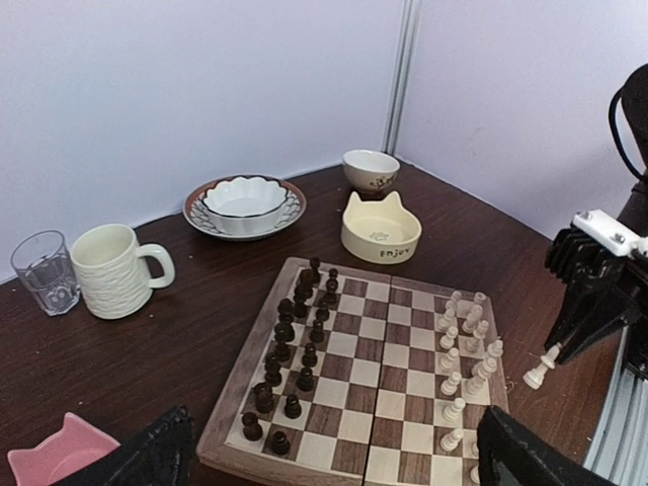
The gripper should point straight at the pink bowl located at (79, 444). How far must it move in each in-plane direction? Left: 23.5 cm / down: 16.4 cm.
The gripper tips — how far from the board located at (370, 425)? 21.7 cm.
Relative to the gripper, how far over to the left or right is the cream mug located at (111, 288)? Left: 26.4 cm.
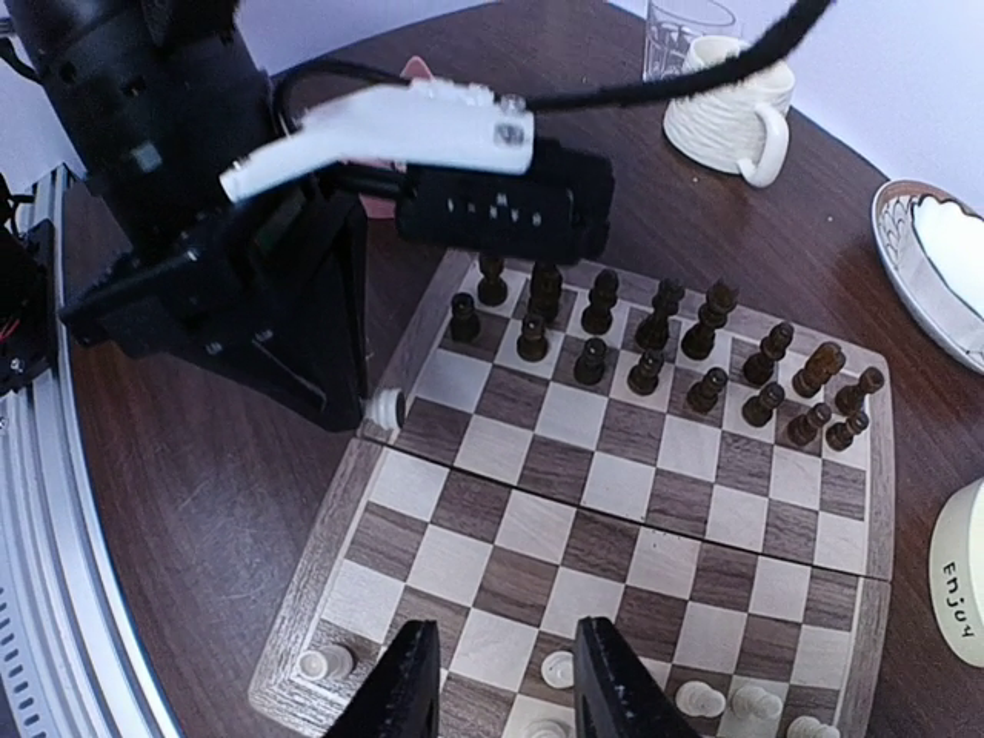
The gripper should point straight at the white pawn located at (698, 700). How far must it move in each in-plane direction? Right: 8.1 cm / down: 11.1 cm.
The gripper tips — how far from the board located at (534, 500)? 14.0 cm.
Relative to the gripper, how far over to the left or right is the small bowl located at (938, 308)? Right: 30.2 cm.
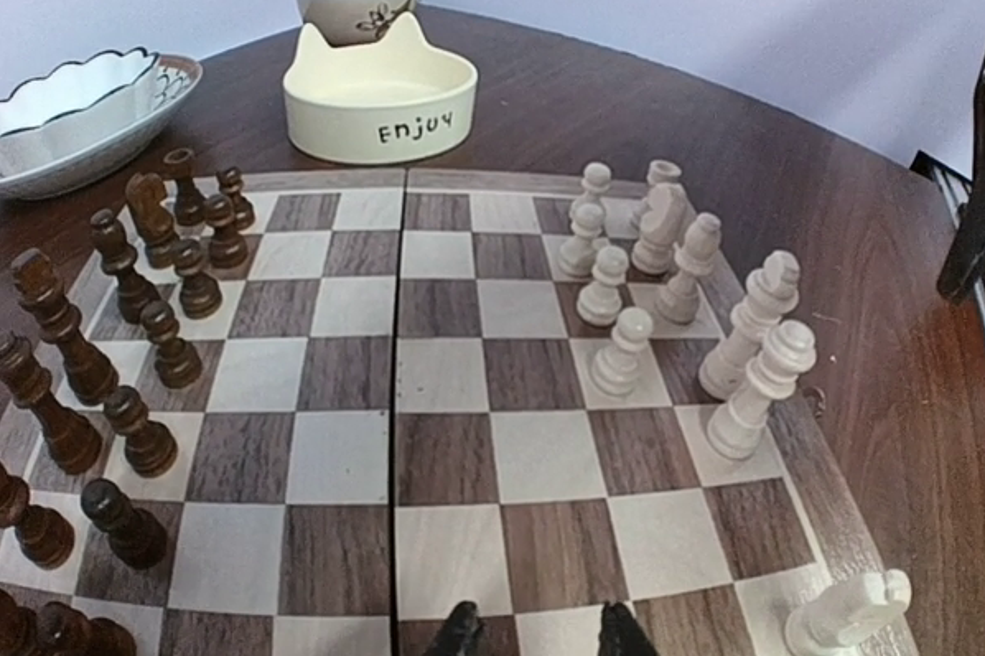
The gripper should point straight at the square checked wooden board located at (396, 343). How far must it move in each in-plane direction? Left: 4.8 cm / up: 1.2 cm.
